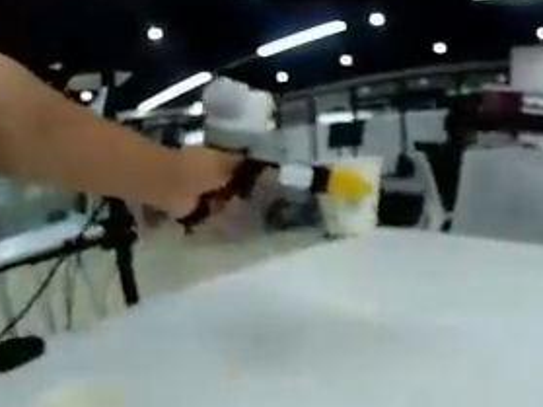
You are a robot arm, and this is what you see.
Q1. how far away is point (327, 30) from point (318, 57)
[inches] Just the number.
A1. 67.0

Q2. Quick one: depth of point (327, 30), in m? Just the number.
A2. 4.387

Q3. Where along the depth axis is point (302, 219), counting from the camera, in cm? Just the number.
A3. 603.1

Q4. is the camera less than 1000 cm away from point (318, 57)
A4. yes

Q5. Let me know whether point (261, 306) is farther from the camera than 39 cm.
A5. yes

